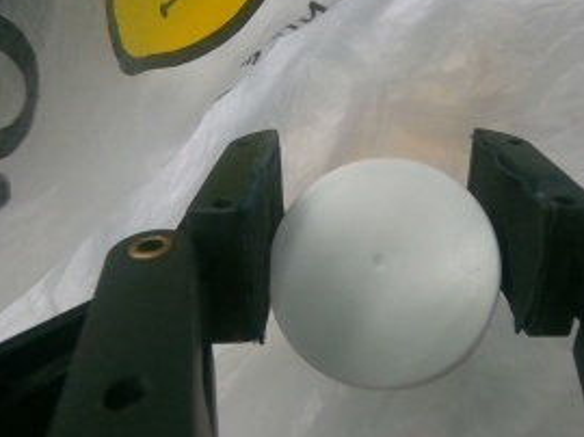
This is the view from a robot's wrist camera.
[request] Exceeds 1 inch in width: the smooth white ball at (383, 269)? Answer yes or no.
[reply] yes
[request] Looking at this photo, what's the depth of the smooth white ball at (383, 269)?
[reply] 3.7 inches from the camera.
